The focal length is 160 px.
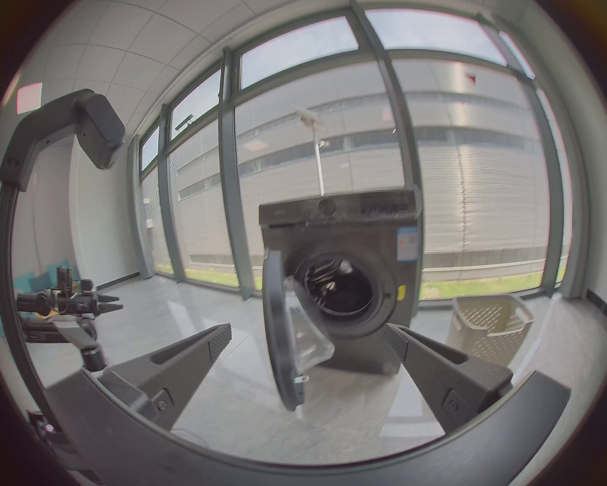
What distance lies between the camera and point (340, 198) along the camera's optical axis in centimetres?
52.3

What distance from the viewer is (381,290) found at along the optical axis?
0.54m

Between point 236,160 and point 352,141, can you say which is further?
point 236,160

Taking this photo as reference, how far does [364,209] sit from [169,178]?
9.062ft

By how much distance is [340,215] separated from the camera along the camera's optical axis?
1.733 feet

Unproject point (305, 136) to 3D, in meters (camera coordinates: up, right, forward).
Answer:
(0.828, 0.020, 1.155)

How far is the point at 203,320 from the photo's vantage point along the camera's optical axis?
122.4 centimetres

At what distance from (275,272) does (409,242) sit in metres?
0.42

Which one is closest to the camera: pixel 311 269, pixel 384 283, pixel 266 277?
pixel 266 277

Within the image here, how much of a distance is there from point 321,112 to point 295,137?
0.28 m

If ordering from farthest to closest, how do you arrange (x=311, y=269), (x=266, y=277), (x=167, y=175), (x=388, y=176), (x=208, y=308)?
(x=167, y=175)
(x=208, y=308)
(x=388, y=176)
(x=311, y=269)
(x=266, y=277)

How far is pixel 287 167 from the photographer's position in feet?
4.15

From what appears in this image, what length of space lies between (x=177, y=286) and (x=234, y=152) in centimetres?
203.2

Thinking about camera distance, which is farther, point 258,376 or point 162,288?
point 162,288

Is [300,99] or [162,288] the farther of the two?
[162,288]

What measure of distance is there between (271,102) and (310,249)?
4.709 feet

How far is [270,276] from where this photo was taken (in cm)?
31.3

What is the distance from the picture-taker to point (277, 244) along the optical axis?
653 millimetres

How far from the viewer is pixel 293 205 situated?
589 millimetres

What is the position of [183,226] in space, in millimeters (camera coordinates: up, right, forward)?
(227, -1674, 1993)

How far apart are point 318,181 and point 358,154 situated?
0.36 m

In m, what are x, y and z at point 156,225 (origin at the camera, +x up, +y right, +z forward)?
(0.297, -2.593, 2.290)

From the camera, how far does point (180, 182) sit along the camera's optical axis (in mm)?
1848
